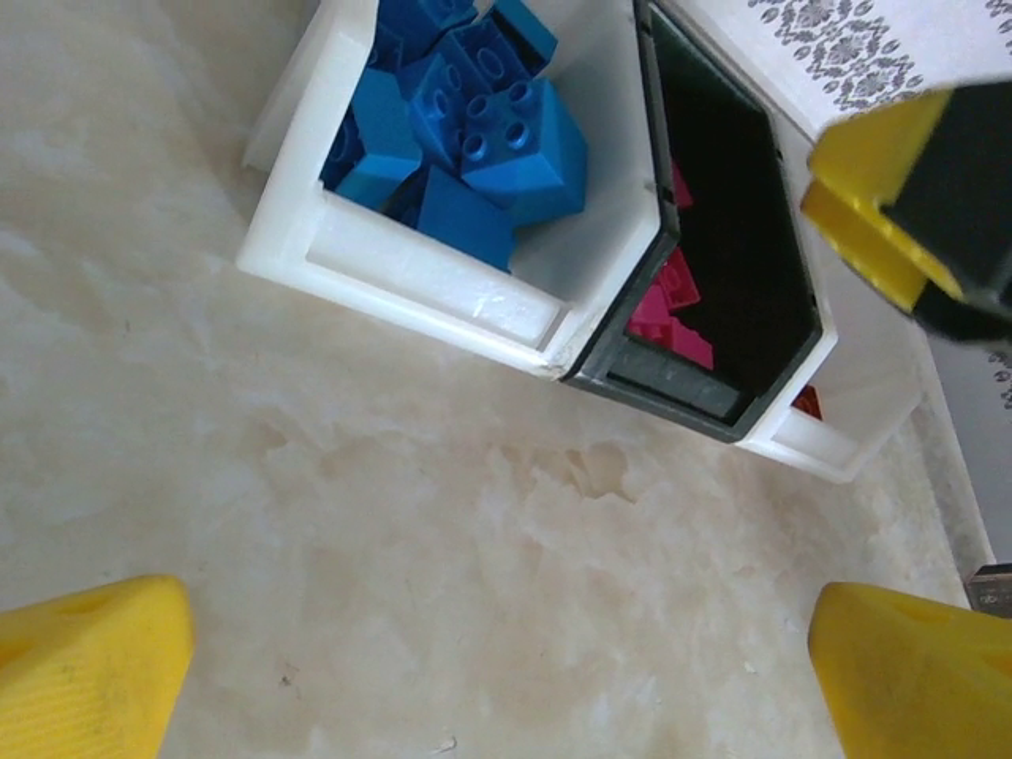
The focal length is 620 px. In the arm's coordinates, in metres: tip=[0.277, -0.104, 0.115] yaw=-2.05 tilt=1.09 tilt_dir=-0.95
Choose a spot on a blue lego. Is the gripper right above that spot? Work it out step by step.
Blue lego: at (525, 146)
Going straight down, the gripper lands at: (247, 642)
Error right in the image ~ 0.041 m
Error up in the image ~ 0.154 m
Image right, in the arm's axes = (cos(yaw), sin(yaw)) = (cos(-2.05), sin(-2.05)) = (-0.461, -0.887)
Image up, in the arm's axes = (-sin(yaw), cos(yaw)) = (0.887, -0.461)
Move = error right * image right + error up * image up = 0.041 * (-0.461, -0.887) + 0.154 * (0.887, -0.461) = (0.118, -0.107) m
Target = tip + move = (0.277, -0.104) + (0.118, -0.107) = (0.395, -0.211) m
Length of the move = sqrt(0.118**2 + (-0.107)**2) = 0.159 m
Lined up (within 0.02 m)? 0.159 >= 0.02, so no
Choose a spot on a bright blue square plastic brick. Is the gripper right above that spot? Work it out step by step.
Bright blue square plastic brick: at (522, 27)
Going straight down, the gripper lands at: (247, 642)
Error right in the image ~ 0.047 m
Error up in the image ~ 0.233 m
Image right, in the arm's axes = (cos(yaw), sin(yaw)) = (cos(-2.05), sin(-2.05)) = (-0.461, -0.887)
Image up, in the arm's axes = (-sin(yaw), cos(yaw)) = (0.887, -0.461)
Move = error right * image right + error up * image up = 0.047 * (-0.461, -0.887) + 0.233 * (0.887, -0.461) = (0.185, -0.149) m
Target = tip + move = (0.277, -0.104) + (0.185, -0.149) = (0.462, -0.253) m
Length of the move = sqrt(0.185**2 + (-0.149)**2) = 0.238 m
Lined up (within 0.02 m)? 0.238 >= 0.02, so no
